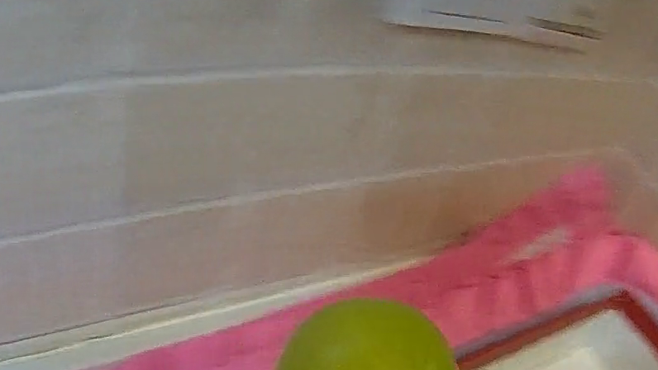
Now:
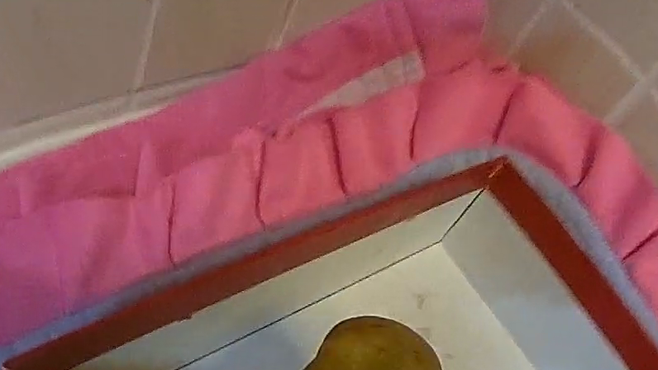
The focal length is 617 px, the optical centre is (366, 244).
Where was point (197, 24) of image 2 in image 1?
[452, 209]
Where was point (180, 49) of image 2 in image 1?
[440, 223]
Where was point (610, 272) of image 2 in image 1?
out of view
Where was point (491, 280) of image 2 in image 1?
[619, 366]
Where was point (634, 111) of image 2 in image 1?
out of view
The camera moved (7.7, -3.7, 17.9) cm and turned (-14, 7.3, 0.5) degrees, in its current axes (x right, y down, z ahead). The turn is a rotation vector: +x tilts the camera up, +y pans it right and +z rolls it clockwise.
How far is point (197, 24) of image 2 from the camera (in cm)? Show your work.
Match in image 1: (452, 209)
Lens distortion: too large to triangulate
Estimated depth ≈ 24.0 cm
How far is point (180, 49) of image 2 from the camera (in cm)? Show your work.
Match in image 1: (440, 223)
Lens distortion: too large to triangulate
Estimated depth ≈ 24.6 cm
